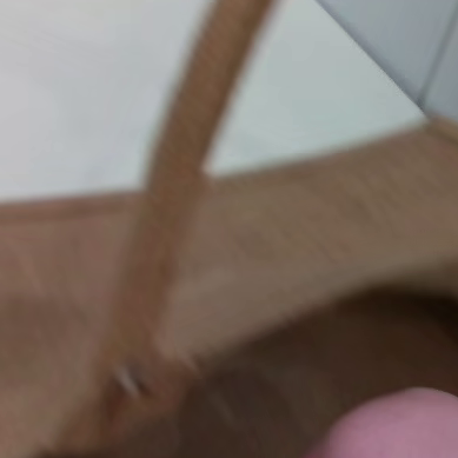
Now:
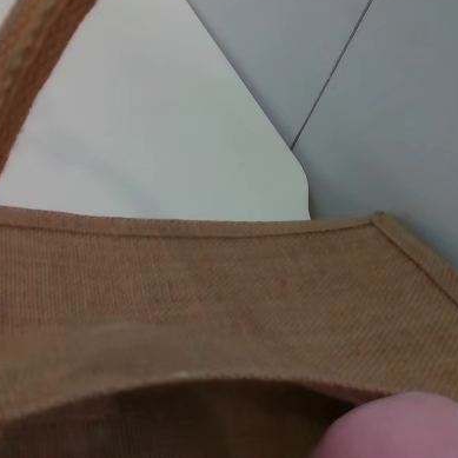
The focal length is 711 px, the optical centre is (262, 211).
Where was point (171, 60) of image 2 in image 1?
[279, 32]
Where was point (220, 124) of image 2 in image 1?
[338, 87]
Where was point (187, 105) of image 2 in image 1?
[302, 74]
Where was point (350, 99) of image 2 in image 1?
out of view
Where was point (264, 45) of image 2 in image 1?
[370, 0]
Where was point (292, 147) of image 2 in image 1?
[413, 100]
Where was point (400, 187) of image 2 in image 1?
out of view
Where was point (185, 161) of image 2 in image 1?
[310, 130]
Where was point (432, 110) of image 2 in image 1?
out of view
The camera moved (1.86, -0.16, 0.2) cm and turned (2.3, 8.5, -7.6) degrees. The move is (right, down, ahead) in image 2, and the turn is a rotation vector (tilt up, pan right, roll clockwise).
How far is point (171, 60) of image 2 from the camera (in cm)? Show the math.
Match in image 1: (279, 32)
Lens distortion: small
Corrected for the turn = (279, 32) rotated by (-2.3, -8.5, 7.6) degrees = (195, 58)
Disparity in x = 195 − 171 = 24 px
Pixels from centre = 195 − 262 = -67 px
Depth = (focal length × move right − pixels from centre × move ahead) ÷ disparity = (711 × 1.86 − (-67) × 0.2) ÷ 24 = (1322.46 − (-13.4)) ÷ 24 = 1335.86 ÷ 24 = 55.7 cm
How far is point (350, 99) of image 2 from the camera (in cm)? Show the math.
Match in image 1: out of view, so can't triangulate
Depth by eye ≈ 49.1 cm
